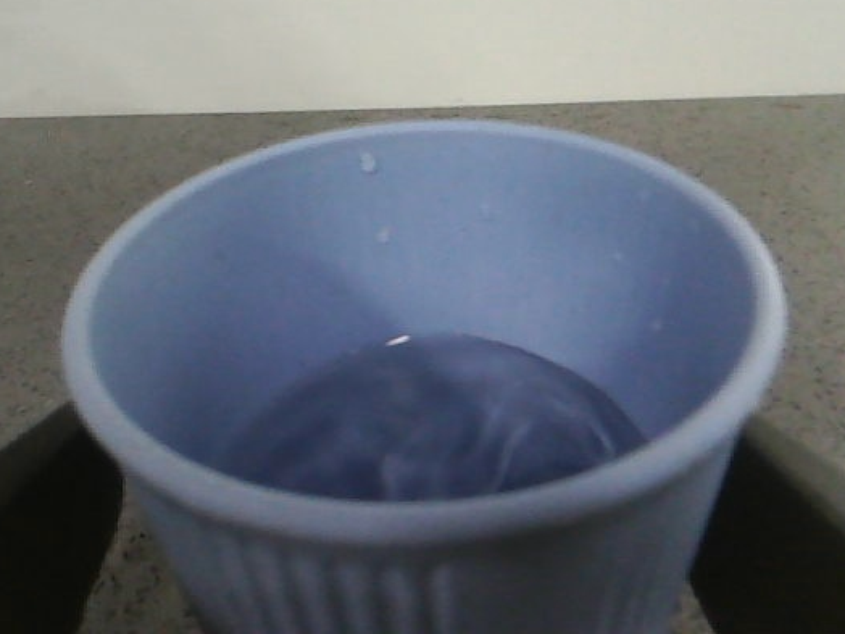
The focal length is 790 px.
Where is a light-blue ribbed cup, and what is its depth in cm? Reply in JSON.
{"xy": [561, 246], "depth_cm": 11.7}
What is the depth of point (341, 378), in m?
0.126
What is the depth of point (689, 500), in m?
0.075
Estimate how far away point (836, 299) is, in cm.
26.9
